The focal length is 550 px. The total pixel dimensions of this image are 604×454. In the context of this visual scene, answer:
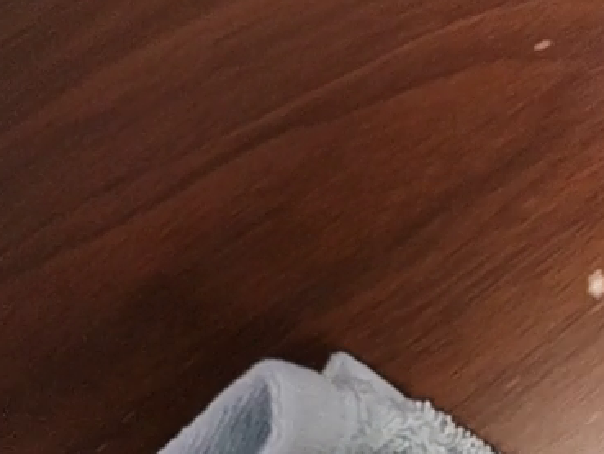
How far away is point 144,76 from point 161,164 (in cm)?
2.0

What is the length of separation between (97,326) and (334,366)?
0.156 feet

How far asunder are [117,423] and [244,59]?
3.05 inches

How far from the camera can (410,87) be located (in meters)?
0.107

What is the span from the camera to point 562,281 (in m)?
0.102

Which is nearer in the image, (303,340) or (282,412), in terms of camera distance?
(282,412)

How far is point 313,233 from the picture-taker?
105 mm

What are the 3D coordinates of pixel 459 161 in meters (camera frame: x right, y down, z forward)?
(0.031, -0.013, 0.105)

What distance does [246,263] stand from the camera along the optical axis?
0.105m

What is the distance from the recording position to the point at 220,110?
10.8 centimetres

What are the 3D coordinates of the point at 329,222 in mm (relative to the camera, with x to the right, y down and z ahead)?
(5, -1, 105)

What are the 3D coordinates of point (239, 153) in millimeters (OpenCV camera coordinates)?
(-12, -14, 107)

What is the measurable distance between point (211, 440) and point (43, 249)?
0.053 metres

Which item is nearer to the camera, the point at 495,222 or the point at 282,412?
the point at 282,412

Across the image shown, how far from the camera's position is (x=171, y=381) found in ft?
0.337

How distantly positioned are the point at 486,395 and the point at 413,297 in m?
0.025

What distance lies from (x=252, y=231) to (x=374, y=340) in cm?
3.1

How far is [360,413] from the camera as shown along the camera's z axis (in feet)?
0.288

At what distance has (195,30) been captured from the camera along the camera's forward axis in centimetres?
11.1

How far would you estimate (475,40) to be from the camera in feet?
0.354
